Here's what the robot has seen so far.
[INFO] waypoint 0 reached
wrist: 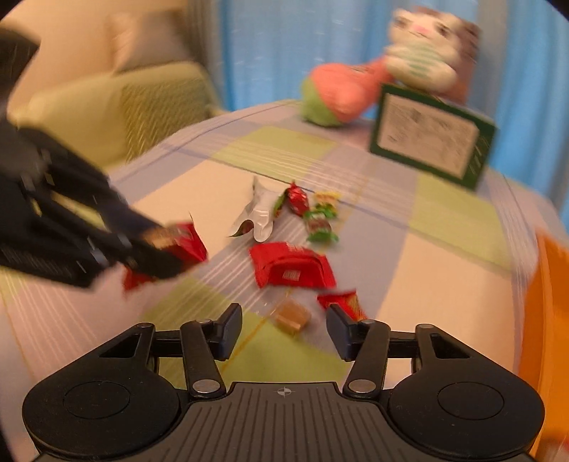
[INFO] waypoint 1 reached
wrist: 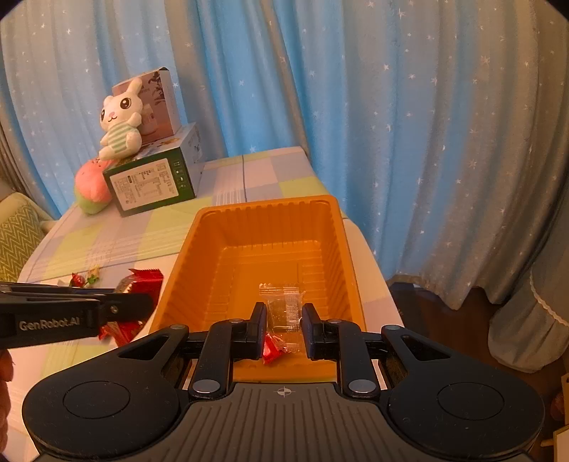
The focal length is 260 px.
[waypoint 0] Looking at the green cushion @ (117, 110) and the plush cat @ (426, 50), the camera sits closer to the plush cat.
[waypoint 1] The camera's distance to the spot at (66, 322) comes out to 89 millimeters.
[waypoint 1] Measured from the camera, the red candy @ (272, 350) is 270 millimeters away.
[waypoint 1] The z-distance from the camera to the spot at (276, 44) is 545 millimeters.
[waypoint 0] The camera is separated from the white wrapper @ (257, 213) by 245 millimeters.
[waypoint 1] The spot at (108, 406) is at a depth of 42 millimeters.
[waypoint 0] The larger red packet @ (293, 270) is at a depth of 205 millimeters.
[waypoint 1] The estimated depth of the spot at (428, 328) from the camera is 1045 millimeters.
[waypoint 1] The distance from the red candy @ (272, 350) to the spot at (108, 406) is 241 millimeters.
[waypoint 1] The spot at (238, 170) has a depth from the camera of 664 millimeters.
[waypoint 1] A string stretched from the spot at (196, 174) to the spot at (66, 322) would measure 577 millimeters.
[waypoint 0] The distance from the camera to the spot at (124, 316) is 180 millimeters.
